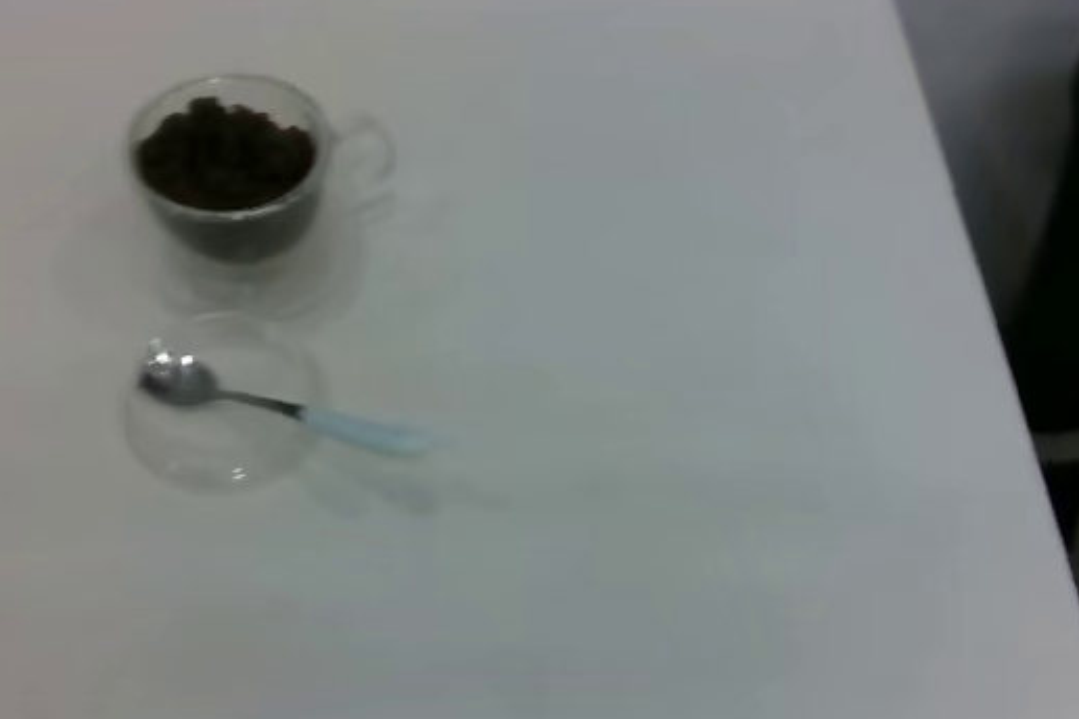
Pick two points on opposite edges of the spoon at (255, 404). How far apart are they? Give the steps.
Actual size ≈ 12.6 cm
Edges: (140, 365), (410, 457)
Apparent size = √((410 − 140)² + (457 − 365)²) = 285 px
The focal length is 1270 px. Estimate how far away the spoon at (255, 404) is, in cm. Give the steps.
Distance = focal length × actual size / apparent size = 1270 × 12.6 / 285 = 56.1 cm
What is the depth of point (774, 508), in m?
0.54
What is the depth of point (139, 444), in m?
0.54
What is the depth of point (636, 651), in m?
0.50
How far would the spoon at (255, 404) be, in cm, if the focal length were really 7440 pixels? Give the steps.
Distance = focal length × actual size / apparent size = 7440 × 12.6 / 285 = 328.9 cm
